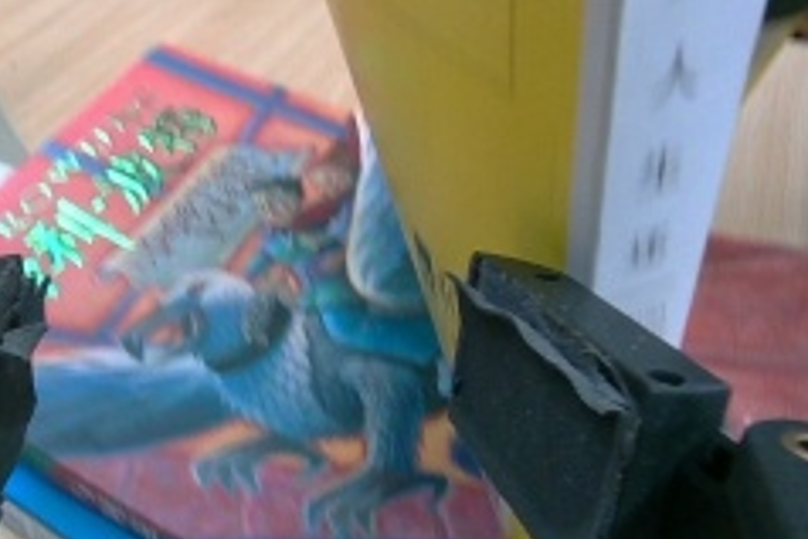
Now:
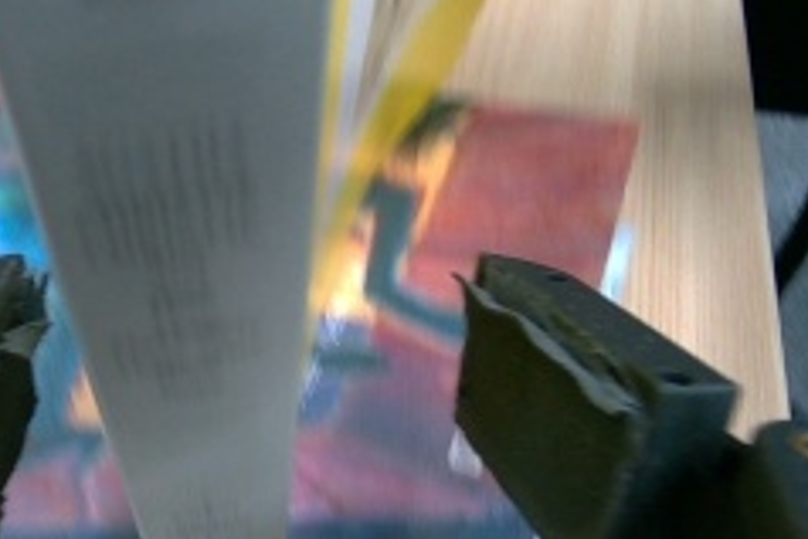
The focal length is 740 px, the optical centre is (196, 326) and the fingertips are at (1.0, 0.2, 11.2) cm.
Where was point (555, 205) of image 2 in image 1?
[782, 325]
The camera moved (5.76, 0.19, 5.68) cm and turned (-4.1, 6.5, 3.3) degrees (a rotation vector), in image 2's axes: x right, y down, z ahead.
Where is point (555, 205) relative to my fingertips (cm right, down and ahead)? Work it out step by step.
Match in image 1: (782, 325)
Lens distortion: small
Corrected for the turn = (782, 325) rotated by (4.1, -6.5, -3.3) degrees = (656, 245)
Shift in x = 656 − 555 = 101 px
Pixels from centre = 656 − 196 = 460 px
Depth = (focal length × move right − pixels from centre × move ahead) ÷ shift = (740 × 5.76 − 460 × 5.68) ÷ 101 = (4262.4 − 2612.8) ÷ 101 = 1649.6 ÷ 101 = 16.3 cm
Right of the camera = (x − centre x) × depth ÷ focal length = (555 − 196) × 16.3 ÷ 740 = 7.9 cm
Down from the camera = (y − centre y) × depth ÷ focal length = (205 − 326) × 16.3 ÷ 740 = -2.7 cm
Offset = (right, down, depth) − fingertips = (7.9, -2.7, 16.3) − (1.0, 0.2, 11.2) = (6.9, -2.9, 5.1) cm
Between the fingers? no
